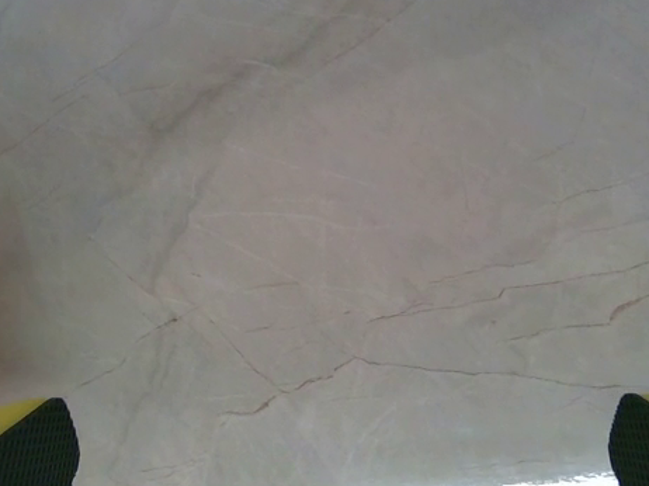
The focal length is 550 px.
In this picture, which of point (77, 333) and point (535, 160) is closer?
point (535, 160)

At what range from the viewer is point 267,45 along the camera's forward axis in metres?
0.214

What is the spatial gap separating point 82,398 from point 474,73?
9.02 inches

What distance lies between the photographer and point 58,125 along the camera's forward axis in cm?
25.9

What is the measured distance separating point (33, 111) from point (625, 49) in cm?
25.4

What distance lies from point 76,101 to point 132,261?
0.260 ft

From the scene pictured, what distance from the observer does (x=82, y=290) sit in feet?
0.861

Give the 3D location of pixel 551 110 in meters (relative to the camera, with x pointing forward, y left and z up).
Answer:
(0.178, -0.075, 0.044)

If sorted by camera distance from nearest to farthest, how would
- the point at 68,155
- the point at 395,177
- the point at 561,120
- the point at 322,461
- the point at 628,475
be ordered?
the point at 628,475, the point at 561,120, the point at 395,177, the point at 322,461, the point at 68,155

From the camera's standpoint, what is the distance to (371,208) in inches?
8.05

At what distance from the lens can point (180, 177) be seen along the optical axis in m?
0.235

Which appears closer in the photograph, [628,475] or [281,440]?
[628,475]

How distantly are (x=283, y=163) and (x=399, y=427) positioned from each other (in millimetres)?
110

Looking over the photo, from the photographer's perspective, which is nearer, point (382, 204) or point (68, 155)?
point (382, 204)

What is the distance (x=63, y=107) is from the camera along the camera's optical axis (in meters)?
0.256

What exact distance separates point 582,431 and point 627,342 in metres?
0.034

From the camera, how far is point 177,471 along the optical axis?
0.824 ft

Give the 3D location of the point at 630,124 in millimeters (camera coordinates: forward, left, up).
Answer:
(170, -96, 37)

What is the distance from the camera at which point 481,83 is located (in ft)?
0.607

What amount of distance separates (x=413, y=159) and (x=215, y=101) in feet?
0.284

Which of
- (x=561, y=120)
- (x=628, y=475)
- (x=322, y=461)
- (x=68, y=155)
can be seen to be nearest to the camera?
(x=628, y=475)

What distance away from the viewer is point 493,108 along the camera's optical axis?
18.5 cm

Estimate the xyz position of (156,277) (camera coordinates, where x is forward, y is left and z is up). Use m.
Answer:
(0.245, 0.074, -0.015)
